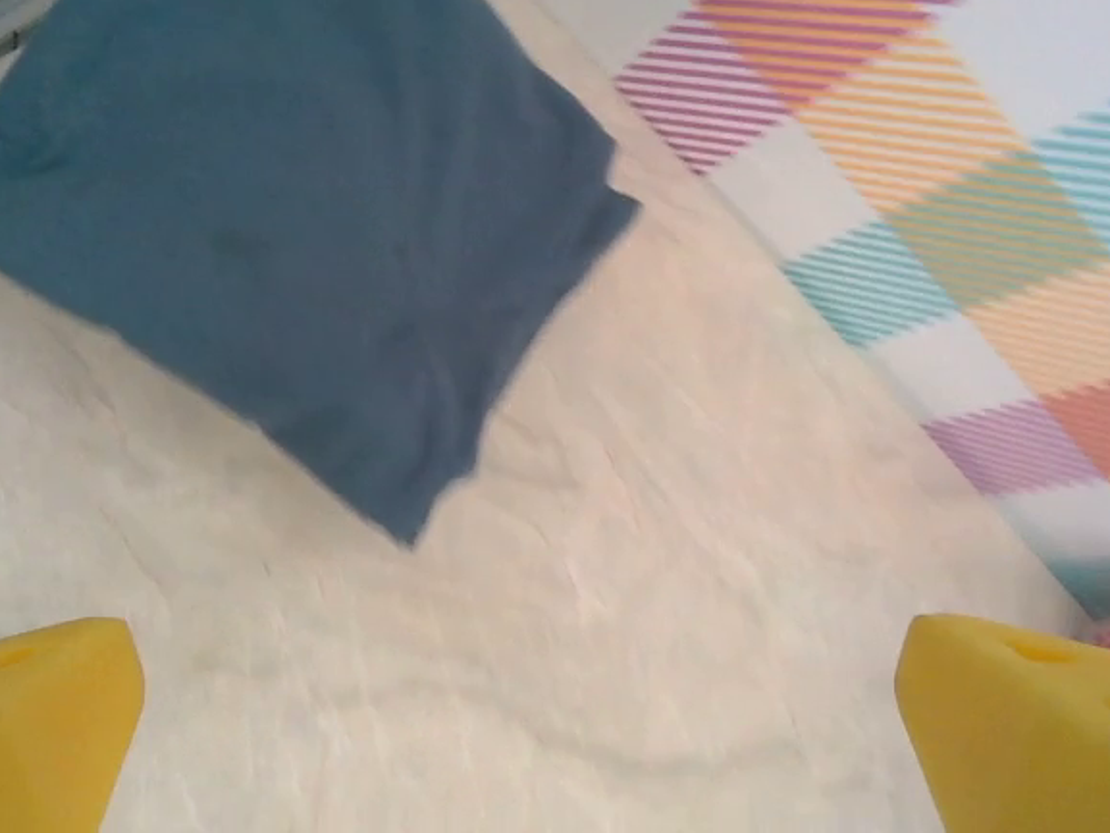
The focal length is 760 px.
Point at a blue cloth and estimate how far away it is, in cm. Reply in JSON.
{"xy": [272, 149], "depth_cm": 29.6}
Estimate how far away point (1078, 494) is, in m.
0.545
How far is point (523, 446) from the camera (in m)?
0.393
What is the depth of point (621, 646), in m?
0.390
